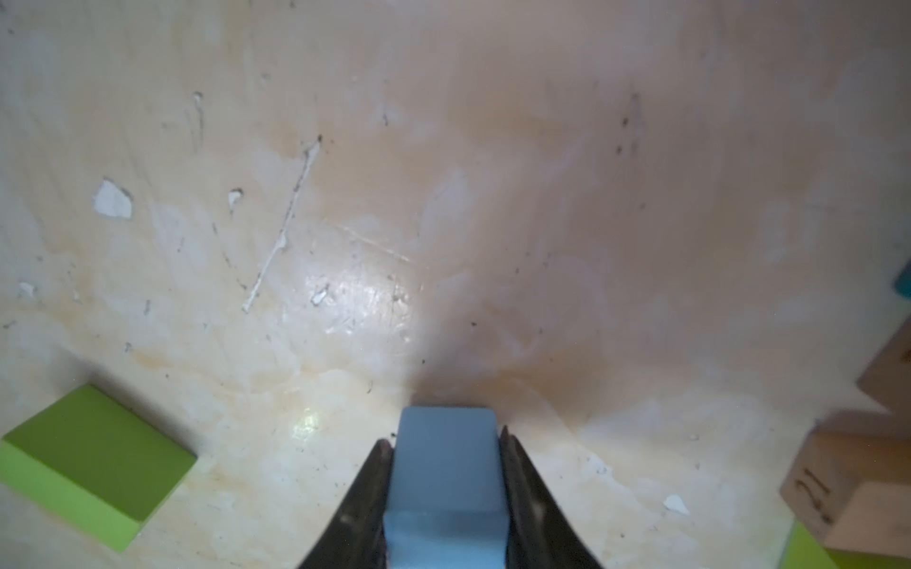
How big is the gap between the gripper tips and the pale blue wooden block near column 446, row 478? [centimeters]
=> 1.6 cm
